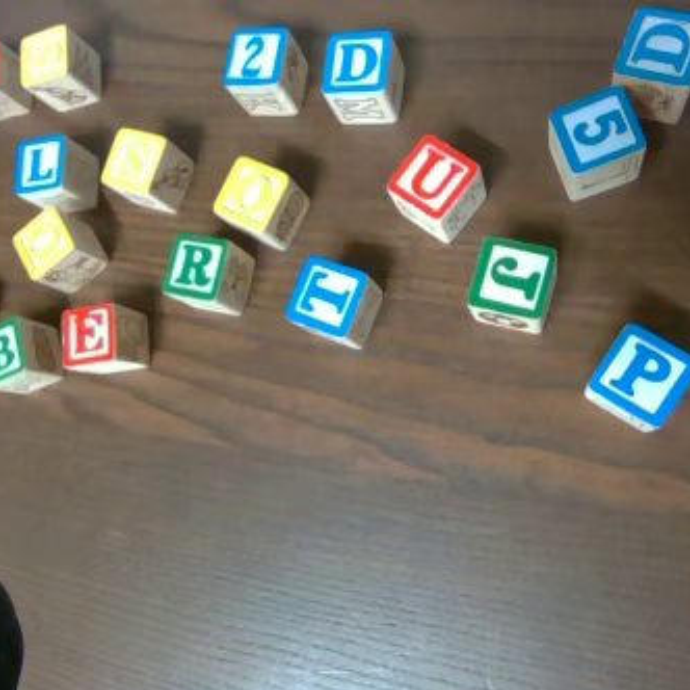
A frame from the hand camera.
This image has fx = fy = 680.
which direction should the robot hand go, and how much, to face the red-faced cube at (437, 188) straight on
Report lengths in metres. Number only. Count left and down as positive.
-0.041, -0.023
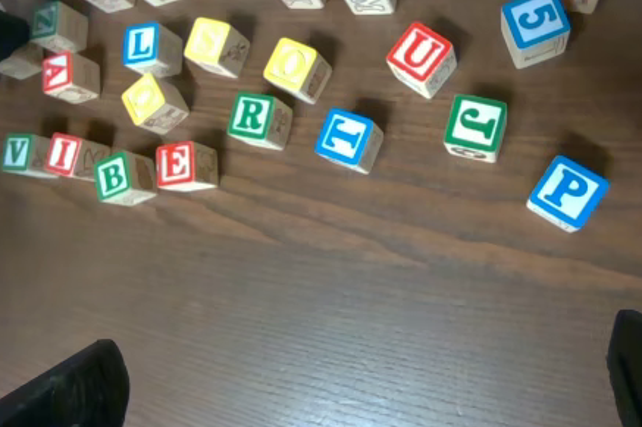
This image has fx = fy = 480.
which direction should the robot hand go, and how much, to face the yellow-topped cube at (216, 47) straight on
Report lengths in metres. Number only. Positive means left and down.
0.095, -0.025
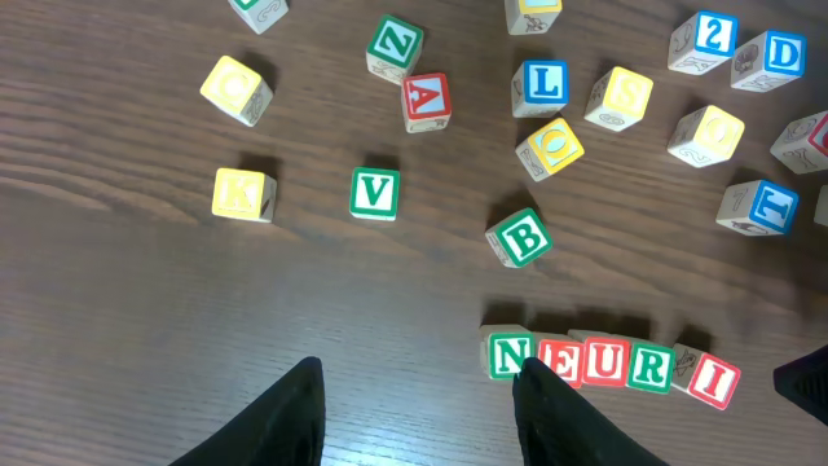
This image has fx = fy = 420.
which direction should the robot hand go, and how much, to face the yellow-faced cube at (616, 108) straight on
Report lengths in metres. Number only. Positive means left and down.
-0.136, -0.024
